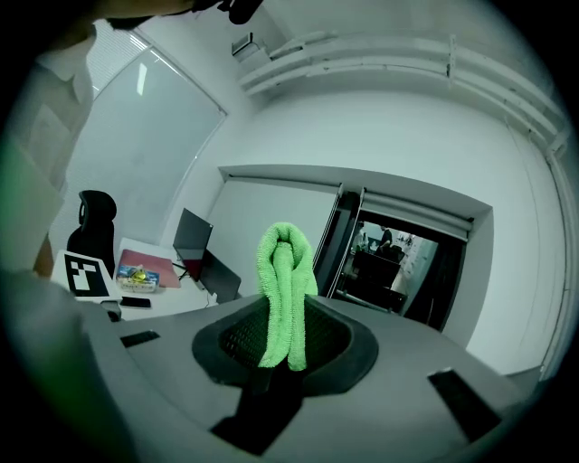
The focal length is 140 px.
1. Point (223, 257) nearer to the lens than point (188, 279)? Return a boolean.
False
2. Measure point (188, 279) to point (221, 138), straight line.
Roughly 146.6 cm.
3. Depth to point (176, 177), please.
Around 108.2 cm.
4. Judging by depth only, is point (352, 192) nearer to the viewer than point (221, 138)? Return a boolean.
True
5. How much distance separates the camera from point (237, 230)?
The camera is 112.4 cm from point (237, 230).
6. How far into the scene is point (312, 115), counting from the camera?
The camera is 95.9 cm from point (312, 115).
7. In the actual world, point (223, 257) is how far from point (352, 192)?
The distance is about 114.6 cm.
